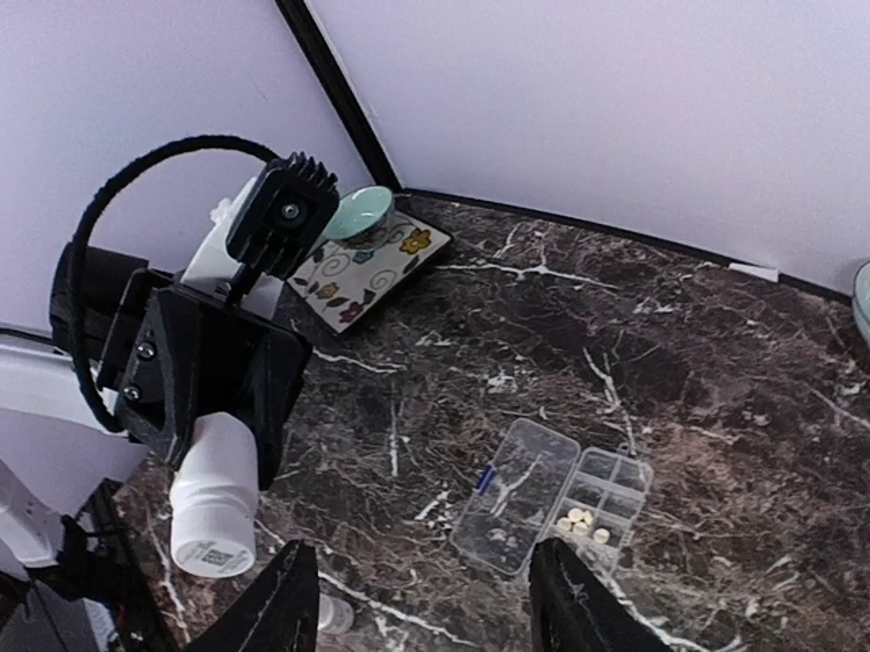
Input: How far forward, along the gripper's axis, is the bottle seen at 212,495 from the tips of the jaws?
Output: 2.6 cm
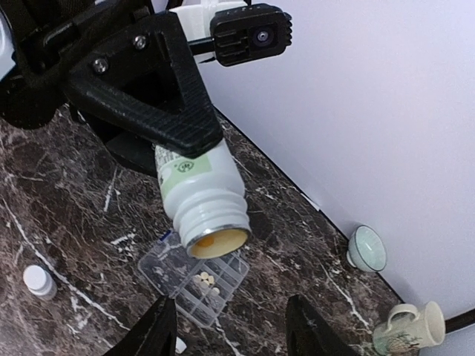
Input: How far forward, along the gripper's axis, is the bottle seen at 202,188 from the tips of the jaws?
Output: 0.6 cm
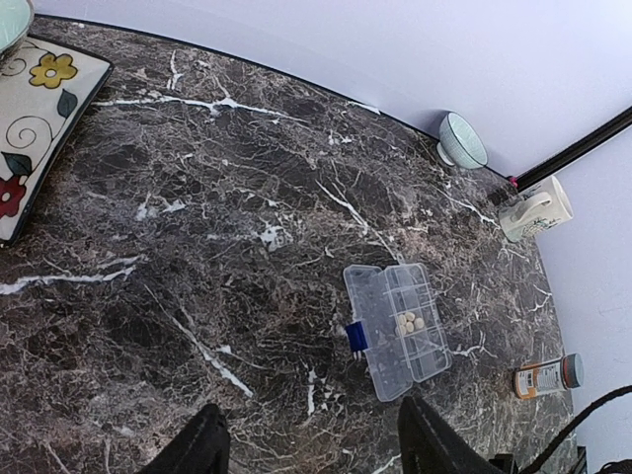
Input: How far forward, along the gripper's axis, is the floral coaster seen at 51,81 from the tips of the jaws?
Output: 20.7 cm
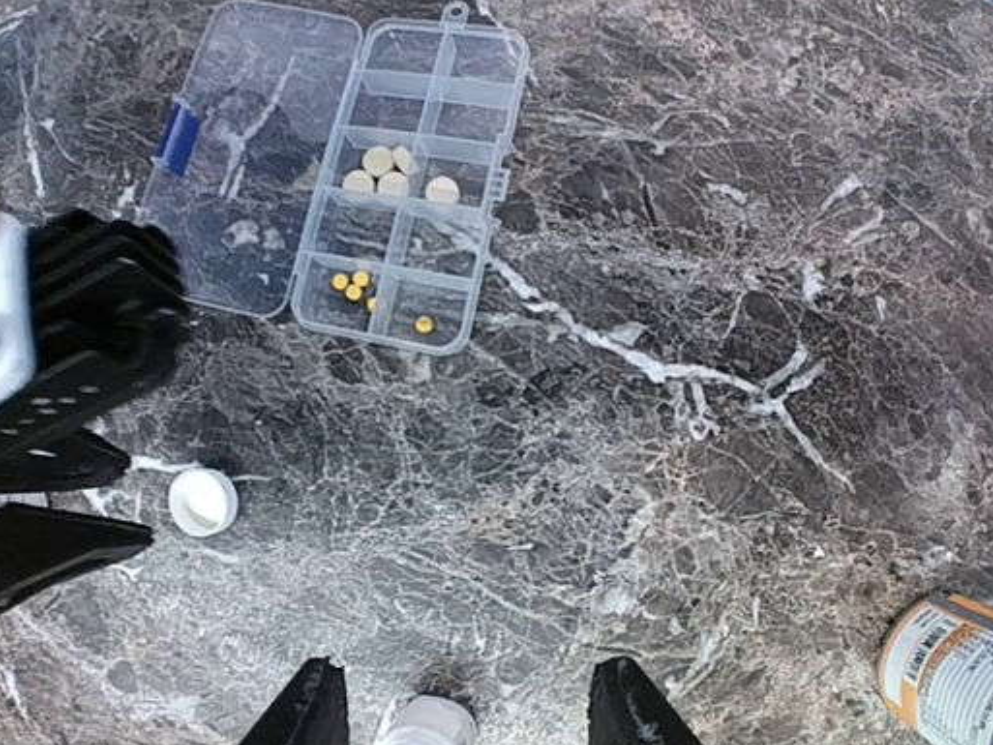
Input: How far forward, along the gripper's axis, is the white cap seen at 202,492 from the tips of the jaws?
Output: 13.0 cm
